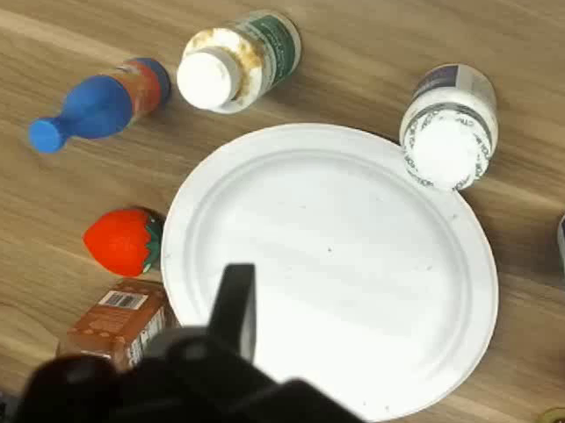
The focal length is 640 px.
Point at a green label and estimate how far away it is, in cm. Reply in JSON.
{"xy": [277, 46], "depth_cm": 33.2}
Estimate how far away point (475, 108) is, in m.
0.290
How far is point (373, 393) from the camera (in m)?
0.446
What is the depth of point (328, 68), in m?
0.373
